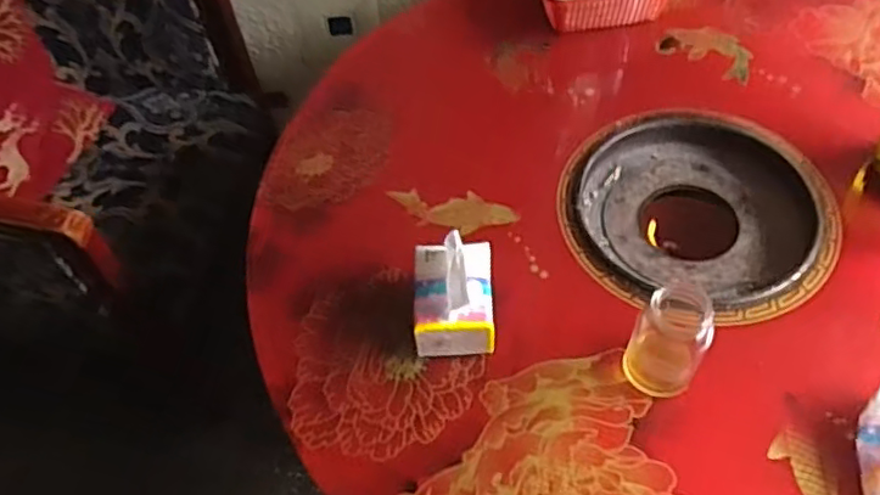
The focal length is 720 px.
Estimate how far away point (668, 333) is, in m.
0.74
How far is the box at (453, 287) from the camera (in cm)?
83.5
